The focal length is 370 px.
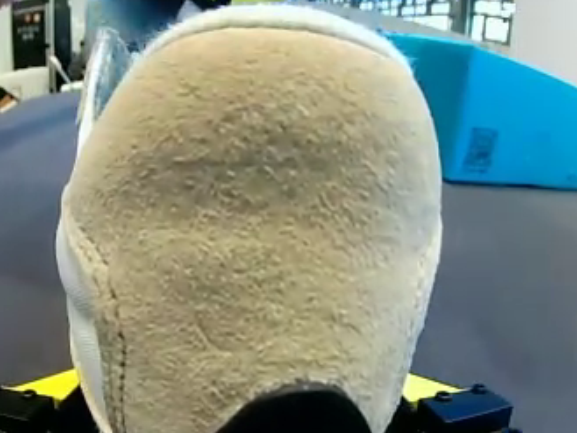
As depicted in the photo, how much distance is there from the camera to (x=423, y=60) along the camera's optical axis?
14.61 inches

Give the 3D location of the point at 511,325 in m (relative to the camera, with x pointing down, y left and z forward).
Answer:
(0.057, -0.125, 0.171)

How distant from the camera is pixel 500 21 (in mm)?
5021

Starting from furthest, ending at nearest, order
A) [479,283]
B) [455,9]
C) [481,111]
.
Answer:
[455,9] > [481,111] > [479,283]

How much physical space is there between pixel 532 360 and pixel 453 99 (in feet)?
0.875

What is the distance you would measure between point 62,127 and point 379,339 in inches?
20.42

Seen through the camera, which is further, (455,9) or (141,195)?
(455,9)

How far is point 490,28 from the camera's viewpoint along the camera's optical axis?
5.221 meters

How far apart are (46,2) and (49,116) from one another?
478.6 cm

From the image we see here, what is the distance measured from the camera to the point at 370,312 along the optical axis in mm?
61

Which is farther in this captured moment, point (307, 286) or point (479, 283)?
point (479, 283)

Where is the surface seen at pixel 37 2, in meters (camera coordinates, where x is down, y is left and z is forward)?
(-2.908, 3.134, 3.406)

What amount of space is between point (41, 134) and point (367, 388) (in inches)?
19.77

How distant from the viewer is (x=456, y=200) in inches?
12.38

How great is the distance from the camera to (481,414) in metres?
0.066

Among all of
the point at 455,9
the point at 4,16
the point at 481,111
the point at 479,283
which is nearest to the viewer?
the point at 479,283

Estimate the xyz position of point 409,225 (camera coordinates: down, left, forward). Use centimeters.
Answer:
(0.1, -2.2, 6.3)

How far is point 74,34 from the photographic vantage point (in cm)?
394.7

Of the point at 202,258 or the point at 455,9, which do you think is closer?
the point at 202,258

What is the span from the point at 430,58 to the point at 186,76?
15.02 inches

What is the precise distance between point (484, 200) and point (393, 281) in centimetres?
31.9

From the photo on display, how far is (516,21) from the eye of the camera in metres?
4.624

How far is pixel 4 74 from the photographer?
3288 mm
